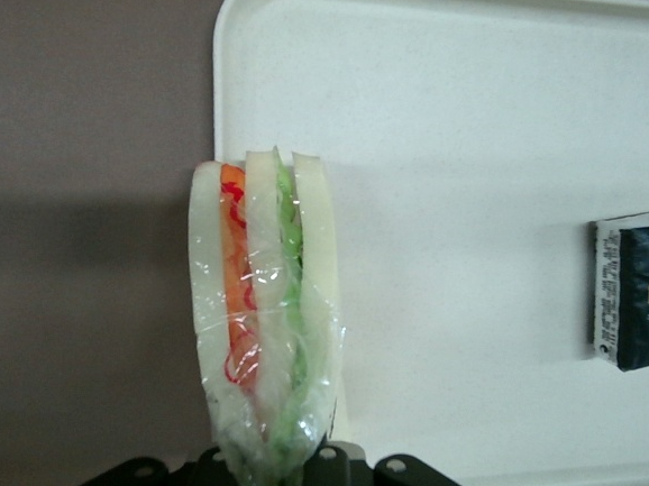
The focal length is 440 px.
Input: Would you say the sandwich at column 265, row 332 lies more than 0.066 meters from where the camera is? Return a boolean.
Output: True
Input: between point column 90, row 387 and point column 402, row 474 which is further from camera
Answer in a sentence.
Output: Between point column 402, row 474 and point column 90, row 387, the one that lies farther from the camera is point column 90, row 387.
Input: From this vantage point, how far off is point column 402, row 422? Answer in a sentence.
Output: Looking through the camera, point column 402, row 422 is about 0.219 meters away.
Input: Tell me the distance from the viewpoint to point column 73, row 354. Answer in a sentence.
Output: Relative to the camera, point column 73, row 354 sits at a depth of 0.197 meters.
